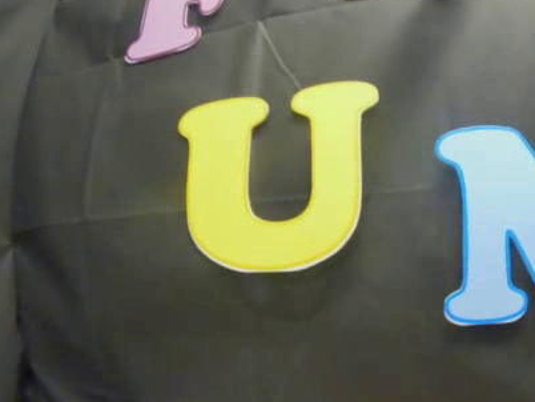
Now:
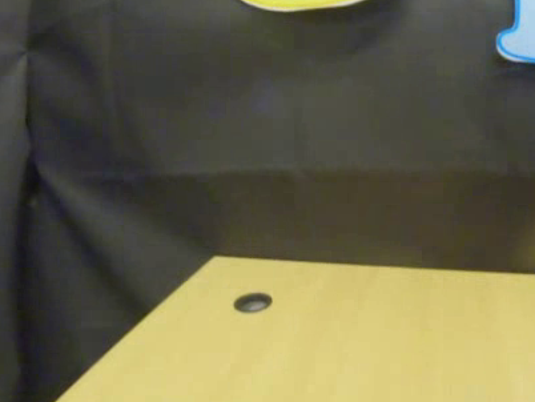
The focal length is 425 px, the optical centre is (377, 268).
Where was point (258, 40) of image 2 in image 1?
[225, 287]
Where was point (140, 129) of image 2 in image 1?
[123, 359]
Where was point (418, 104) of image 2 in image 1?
[371, 366]
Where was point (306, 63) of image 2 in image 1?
[266, 324]
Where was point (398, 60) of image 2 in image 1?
[350, 325]
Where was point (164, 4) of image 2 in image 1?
[134, 241]
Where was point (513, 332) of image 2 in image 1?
out of view
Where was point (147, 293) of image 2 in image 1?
out of view
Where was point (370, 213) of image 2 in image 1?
out of view
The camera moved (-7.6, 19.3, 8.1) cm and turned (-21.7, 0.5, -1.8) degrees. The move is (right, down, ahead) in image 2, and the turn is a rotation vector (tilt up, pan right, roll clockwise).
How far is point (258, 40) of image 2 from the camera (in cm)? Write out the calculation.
Same point in image 1: (225, 287)
Lens distortion: too large to triangulate
Estimated depth: about 55.1 cm
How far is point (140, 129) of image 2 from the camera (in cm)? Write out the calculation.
Same point in image 1: (123, 359)
Lens distortion: too large to triangulate
Estimated depth: about 64.4 cm
